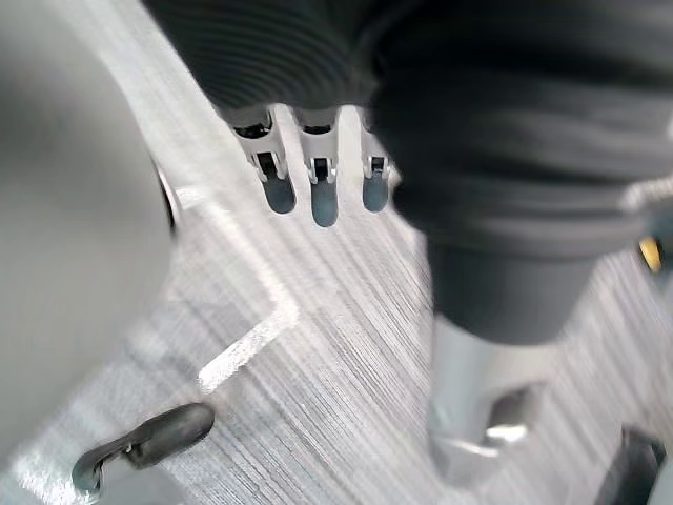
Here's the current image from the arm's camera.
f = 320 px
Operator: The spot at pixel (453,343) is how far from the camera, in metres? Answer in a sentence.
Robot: Seen from the camera, the spot at pixel (453,343) lies at a depth of 0.069 m.
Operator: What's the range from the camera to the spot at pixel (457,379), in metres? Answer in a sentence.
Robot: The distance between the lens and the spot at pixel (457,379) is 0.073 m.
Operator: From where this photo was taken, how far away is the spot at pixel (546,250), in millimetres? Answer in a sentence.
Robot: The depth of the spot at pixel (546,250) is 50 mm.
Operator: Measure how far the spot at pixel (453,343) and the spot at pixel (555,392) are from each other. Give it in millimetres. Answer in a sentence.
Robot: Measured point to point, the spot at pixel (453,343) and the spot at pixel (555,392) are 1075 mm apart.
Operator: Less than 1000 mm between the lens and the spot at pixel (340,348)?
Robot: Yes
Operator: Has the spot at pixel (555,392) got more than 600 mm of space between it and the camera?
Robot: Yes
